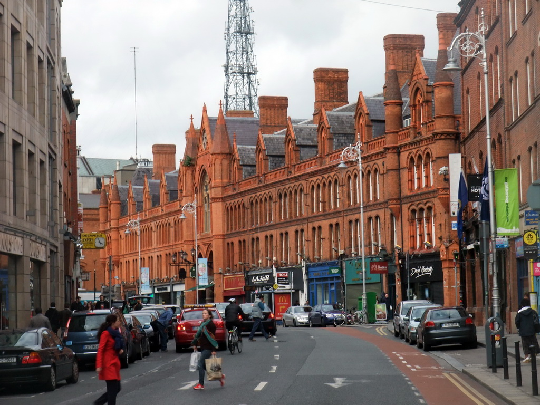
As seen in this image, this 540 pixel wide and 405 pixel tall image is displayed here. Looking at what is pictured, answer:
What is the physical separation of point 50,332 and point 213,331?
3981mm

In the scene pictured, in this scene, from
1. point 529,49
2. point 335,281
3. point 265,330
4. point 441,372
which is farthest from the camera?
point 335,281

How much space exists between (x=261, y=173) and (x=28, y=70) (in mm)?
43477

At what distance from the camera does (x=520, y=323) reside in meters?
21.6

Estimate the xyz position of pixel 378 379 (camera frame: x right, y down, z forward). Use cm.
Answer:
(231, 377, 1978)

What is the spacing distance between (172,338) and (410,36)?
28.4 m

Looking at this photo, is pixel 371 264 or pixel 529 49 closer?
pixel 529 49

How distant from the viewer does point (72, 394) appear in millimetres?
18562

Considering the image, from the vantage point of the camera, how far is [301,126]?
234 feet

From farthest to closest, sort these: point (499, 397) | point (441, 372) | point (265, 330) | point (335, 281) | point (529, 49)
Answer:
point (335, 281) → point (265, 330) → point (529, 49) → point (441, 372) → point (499, 397)

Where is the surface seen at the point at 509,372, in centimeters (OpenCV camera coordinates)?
(521, 369, 2027)

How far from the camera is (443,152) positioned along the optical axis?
50.7 m

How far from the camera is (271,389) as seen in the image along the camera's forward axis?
1783cm

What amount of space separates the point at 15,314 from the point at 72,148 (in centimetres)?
2794

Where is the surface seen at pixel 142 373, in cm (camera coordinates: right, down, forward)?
(-317, 425, 2314)

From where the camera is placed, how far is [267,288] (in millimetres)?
73250

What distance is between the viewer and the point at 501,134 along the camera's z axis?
38375 millimetres

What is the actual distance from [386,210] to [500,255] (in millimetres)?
19174

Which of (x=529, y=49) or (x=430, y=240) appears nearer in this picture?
(x=529, y=49)

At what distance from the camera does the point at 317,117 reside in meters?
71.9

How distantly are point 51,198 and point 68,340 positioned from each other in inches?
606

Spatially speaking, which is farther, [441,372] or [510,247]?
[510,247]

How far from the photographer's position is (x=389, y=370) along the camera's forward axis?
866 inches
